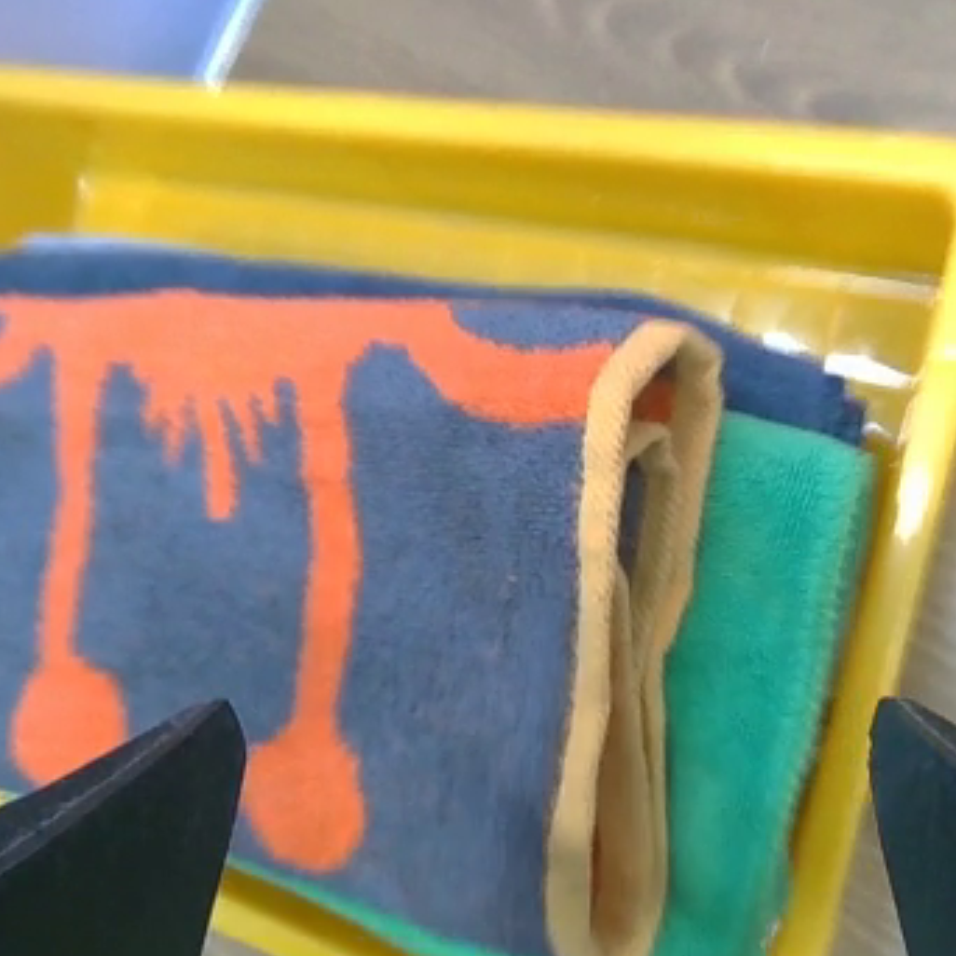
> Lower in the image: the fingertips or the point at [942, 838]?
The point at [942, 838]
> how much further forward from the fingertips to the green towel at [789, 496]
Roughly 0.07 metres
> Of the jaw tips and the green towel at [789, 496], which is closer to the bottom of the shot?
The jaw tips
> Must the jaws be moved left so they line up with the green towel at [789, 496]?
No
